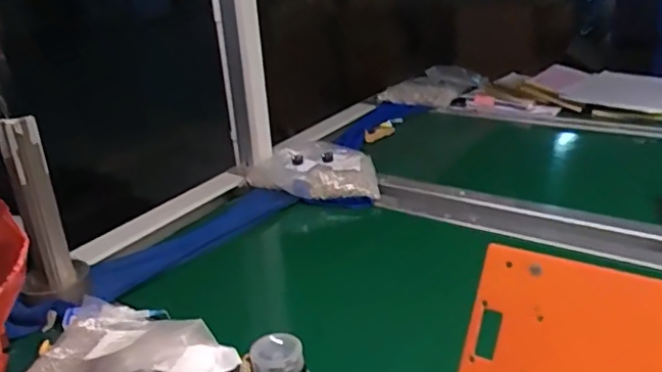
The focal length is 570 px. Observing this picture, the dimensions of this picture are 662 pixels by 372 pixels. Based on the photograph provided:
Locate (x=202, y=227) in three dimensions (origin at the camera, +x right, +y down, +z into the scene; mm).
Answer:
(-211, 68, 931)

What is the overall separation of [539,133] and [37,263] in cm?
104.6

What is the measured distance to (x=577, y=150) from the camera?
1281 mm

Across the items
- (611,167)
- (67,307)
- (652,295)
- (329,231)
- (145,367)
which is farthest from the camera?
(611,167)

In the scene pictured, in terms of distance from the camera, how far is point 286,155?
105.8cm

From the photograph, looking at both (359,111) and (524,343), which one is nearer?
(524,343)

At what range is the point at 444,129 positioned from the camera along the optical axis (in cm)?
129.9

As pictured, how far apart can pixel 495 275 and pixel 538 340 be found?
46 millimetres

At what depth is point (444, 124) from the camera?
131.6 cm

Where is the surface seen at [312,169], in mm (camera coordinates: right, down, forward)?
(-35, -31, 1022)

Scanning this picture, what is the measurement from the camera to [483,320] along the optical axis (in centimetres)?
37.2

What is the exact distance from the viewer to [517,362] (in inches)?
14.07

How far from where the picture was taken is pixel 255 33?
43.73 inches

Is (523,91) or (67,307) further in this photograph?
(523,91)

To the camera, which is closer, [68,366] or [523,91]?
[68,366]

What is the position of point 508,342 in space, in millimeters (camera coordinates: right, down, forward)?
(110, 98, 363)

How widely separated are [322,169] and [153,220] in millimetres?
298

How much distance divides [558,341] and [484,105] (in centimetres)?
108.0

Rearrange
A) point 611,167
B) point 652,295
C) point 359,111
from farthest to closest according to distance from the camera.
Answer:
point 359,111 → point 611,167 → point 652,295

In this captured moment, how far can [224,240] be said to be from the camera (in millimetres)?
872

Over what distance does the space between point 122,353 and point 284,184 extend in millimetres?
477

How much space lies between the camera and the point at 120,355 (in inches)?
22.78

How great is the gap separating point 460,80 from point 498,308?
1173mm
